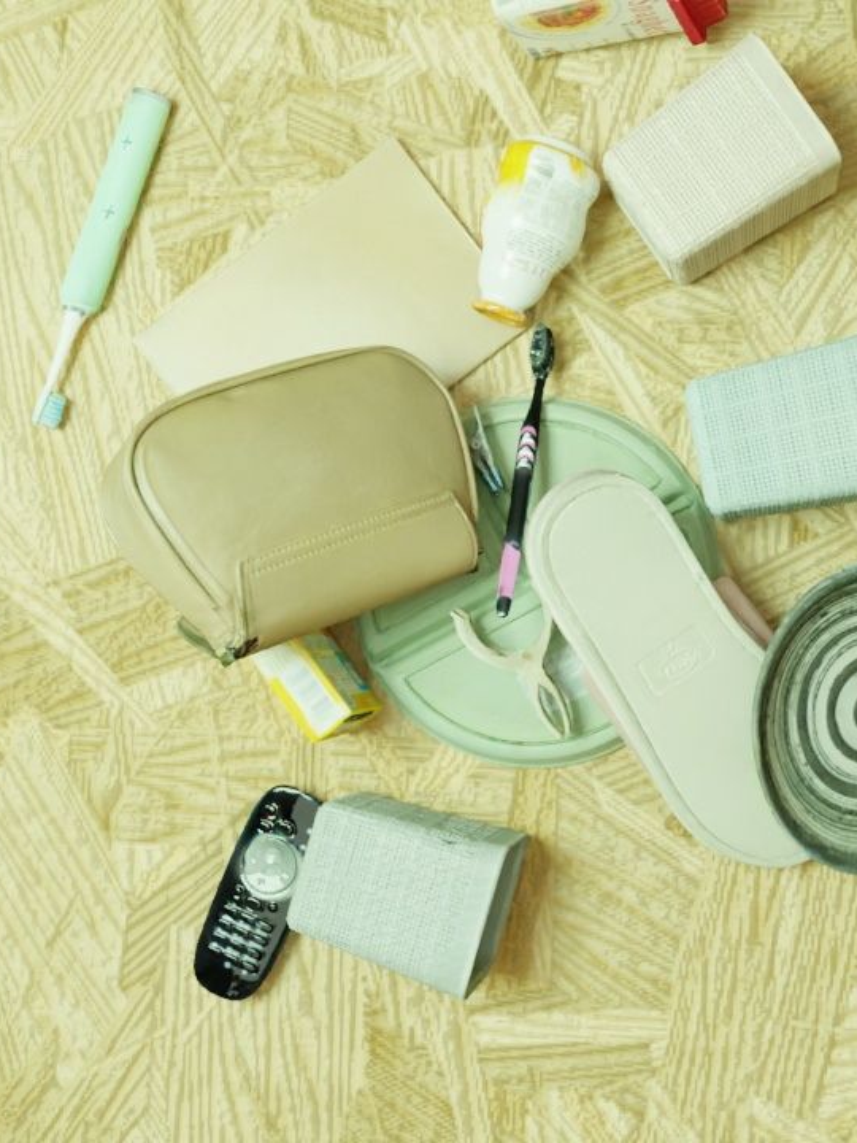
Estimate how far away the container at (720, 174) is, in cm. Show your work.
Edges: (632, 225), (807, 101)
Physical size ≈ 12.5 cm
Size in pixels = √((807 − 632)² + (225 − 101)²) = 214 px
Focal length ≈ 1460 px
Distance = focal length × physical size ÷ size in pixels = 1460 × 12.5 ÷ 214 = 85.3 cm
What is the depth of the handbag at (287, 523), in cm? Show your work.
Edges: (118, 548), (462, 429)
Physical size ≈ 20.2 cm
Size in pixels = √((462 − 118)² + (548 − 429)²) = 364 px
Distance = focal length × physical size ÷ size in pixels = 1460 × 20.2 ÷ 364 = 81.0 cm
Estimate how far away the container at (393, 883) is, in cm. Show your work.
Edges: (302, 860), (506, 920)
Physical size ≈ 12.5 cm
Size in pixels = √((506 − 302)² + (920 − 860)²) = 213 px
Distance = focal length × physical size ÷ size in pixels = 1460 × 12.5 ÷ 213 = 85.7 cm
